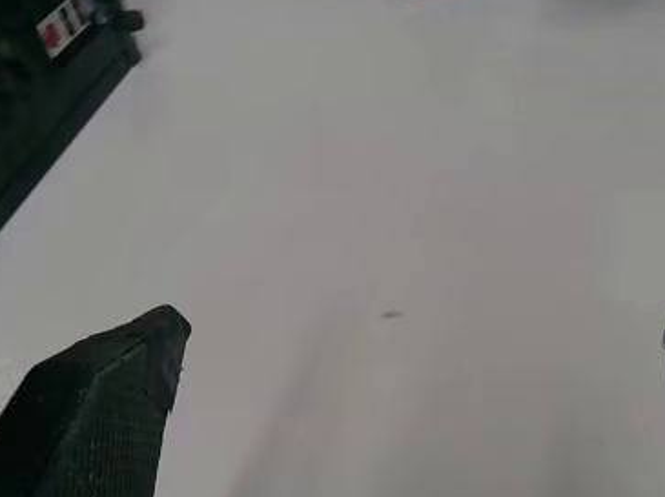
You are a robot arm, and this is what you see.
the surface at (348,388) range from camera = 19.7 centimeters.
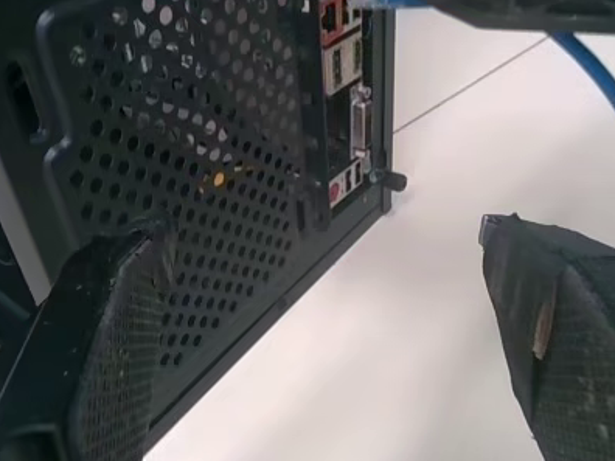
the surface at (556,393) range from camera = 8.1 centimeters.
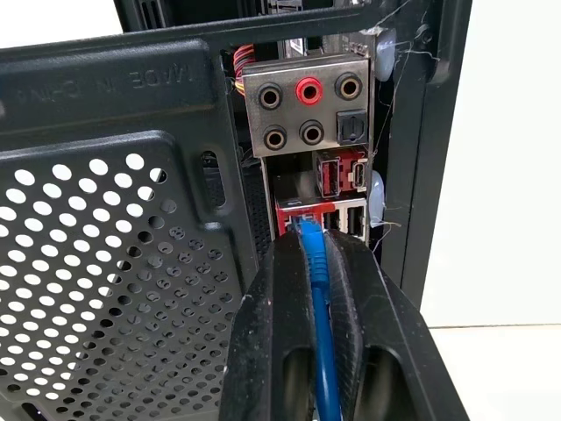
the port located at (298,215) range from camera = 12.2 centimeters.
